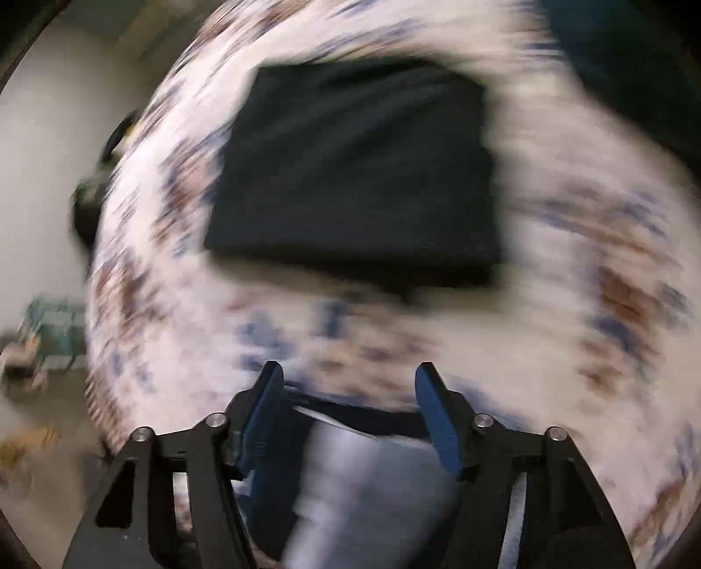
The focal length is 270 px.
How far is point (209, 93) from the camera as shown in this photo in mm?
384

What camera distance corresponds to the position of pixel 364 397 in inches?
10.01

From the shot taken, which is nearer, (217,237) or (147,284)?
(217,237)

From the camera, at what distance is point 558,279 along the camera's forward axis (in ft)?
0.648

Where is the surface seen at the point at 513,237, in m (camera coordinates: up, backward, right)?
(0.057, -0.215, 0.153)

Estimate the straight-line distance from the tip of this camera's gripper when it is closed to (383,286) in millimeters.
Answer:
137

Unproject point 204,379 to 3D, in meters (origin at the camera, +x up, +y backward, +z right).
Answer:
(-0.116, -0.325, -0.209)

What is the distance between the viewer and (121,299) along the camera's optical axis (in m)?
0.432

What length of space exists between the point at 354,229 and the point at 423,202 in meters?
0.062

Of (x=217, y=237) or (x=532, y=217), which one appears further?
(x=217, y=237)

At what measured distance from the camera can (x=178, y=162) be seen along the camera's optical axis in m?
0.385

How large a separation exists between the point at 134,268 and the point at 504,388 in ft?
2.083

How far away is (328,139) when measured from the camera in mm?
234

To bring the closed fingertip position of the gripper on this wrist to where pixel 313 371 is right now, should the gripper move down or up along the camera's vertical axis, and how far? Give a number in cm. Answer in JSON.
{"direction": "down", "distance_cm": 4.1}

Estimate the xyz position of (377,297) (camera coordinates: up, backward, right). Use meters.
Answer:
(0.001, -0.257, 0.025)

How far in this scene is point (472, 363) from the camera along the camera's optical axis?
0.742 ft

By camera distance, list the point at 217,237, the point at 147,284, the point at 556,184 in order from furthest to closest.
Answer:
the point at 147,284
the point at 217,237
the point at 556,184

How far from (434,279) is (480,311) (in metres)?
0.054

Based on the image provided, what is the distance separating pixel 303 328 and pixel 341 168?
0.167 m

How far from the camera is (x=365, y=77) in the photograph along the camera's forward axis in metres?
0.223

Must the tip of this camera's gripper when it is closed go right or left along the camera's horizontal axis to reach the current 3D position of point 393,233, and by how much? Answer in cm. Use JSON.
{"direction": "right", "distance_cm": 3.3}

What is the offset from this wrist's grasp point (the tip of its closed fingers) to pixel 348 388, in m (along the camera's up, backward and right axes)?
(-0.055, -0.131, -0.005)

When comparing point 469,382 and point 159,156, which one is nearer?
point 469,382

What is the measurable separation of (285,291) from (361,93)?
237 mm

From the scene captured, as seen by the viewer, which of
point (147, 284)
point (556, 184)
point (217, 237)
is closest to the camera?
point (556, 184)

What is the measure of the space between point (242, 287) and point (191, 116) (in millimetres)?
440

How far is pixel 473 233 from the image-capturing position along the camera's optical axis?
19.9 cm
